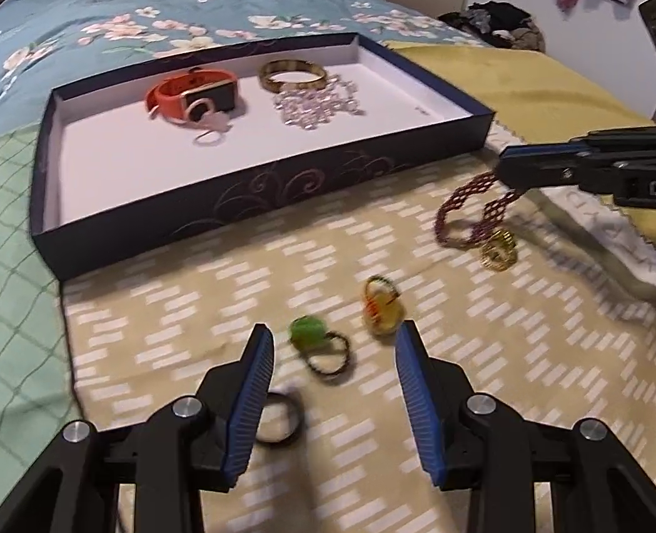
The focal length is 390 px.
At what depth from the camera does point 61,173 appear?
0.21 m

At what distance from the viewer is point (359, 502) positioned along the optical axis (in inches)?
4.49

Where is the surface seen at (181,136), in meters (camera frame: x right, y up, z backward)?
(-0.101, 0.087, -0.240)

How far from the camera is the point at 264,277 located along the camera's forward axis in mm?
174

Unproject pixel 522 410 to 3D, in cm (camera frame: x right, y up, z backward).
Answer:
(8.0, -6.2, -13.8)

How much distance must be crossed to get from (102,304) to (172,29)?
659mm

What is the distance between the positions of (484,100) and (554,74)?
22.5 centimetres

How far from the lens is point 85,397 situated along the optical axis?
0.12 m

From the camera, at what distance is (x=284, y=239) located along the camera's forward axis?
0.19 meters

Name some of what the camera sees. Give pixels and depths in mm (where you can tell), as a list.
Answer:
- dark blue box lid (269,199): 195 mm
- tortoiseshell bangle (291,74)
- clear bead bracelet (317,103)
- black ring (277,416)
- purple beaded bracelet (468,211)
- green-stone ring (314,341)

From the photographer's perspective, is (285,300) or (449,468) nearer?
(449,468)

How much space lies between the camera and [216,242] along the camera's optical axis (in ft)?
0.61

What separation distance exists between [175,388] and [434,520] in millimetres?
106

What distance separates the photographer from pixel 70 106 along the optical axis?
9.58 inches

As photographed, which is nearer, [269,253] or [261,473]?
[261,473]

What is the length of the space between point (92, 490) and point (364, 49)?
0.40m

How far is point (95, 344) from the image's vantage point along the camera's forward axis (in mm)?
140

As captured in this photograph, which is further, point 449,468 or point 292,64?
point 292,64
